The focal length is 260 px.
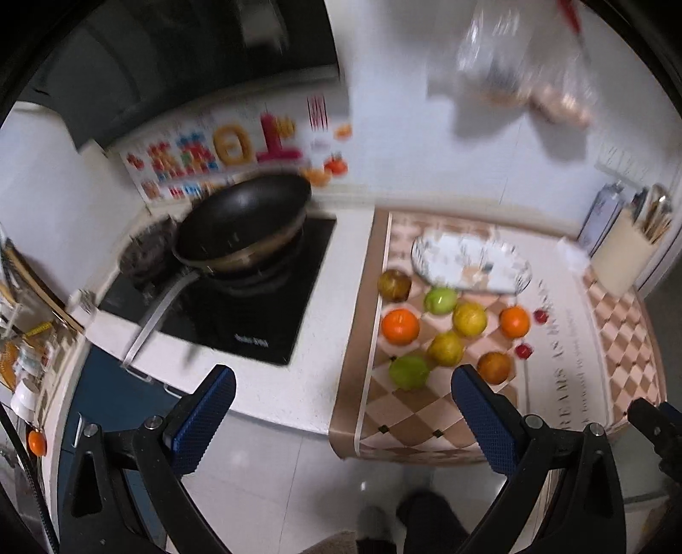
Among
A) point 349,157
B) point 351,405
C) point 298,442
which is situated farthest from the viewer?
point 298,442

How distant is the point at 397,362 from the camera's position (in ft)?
1.227

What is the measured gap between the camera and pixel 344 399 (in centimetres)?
37.1

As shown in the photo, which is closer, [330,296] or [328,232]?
[330,296]

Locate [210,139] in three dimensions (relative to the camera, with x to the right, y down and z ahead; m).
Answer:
(-0.363, -0.415, 0.566)

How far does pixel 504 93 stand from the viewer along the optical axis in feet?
0.997

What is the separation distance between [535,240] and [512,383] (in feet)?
1.389

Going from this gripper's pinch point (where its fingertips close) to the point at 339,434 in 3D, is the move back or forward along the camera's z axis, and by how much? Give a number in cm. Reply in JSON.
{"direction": "forward", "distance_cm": 20.9}

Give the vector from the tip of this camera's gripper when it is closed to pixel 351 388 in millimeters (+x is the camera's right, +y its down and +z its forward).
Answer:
(13, 117, 251)

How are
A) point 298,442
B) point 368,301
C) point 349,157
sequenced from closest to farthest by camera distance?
point 368,301, point 349,157, point 298,442

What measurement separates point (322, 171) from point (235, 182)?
225mm

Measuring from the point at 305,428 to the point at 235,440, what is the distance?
0.935 metres

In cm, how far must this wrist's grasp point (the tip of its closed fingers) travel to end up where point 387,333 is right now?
28.9

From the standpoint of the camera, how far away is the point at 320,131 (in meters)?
0.532

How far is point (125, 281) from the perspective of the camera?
1.900 feet

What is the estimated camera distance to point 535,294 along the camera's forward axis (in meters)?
0.452

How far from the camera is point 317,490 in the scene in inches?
33.36

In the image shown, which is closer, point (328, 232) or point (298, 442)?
point (328, 232)

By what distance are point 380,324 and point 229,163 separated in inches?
23.44

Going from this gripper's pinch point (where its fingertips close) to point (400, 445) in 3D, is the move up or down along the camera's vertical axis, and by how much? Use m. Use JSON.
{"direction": "down", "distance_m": 0.188}

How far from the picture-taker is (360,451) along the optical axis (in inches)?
13.68

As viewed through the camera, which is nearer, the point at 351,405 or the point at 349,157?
the point at 351,405

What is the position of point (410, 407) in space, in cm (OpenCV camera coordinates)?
(10.2, 17.6, 35.4)

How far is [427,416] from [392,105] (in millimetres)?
595

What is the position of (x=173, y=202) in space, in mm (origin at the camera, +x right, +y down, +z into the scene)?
(-620, -319, 773)

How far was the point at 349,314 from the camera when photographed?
466 mm

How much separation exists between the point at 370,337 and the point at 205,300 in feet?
1.166
